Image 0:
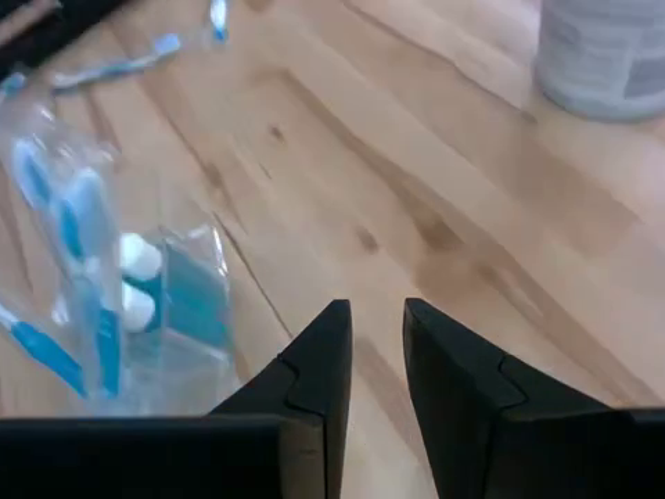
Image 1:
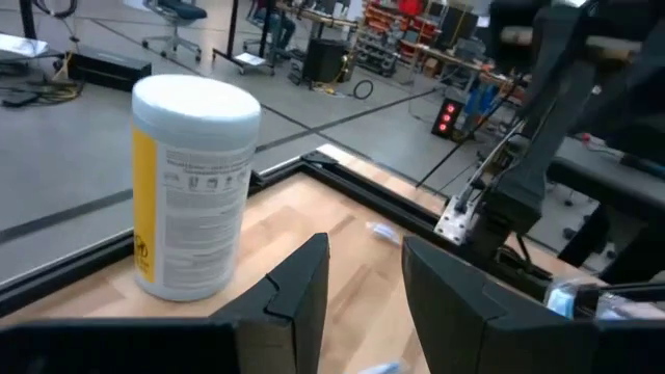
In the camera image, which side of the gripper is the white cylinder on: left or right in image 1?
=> left
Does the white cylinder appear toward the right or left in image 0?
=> right
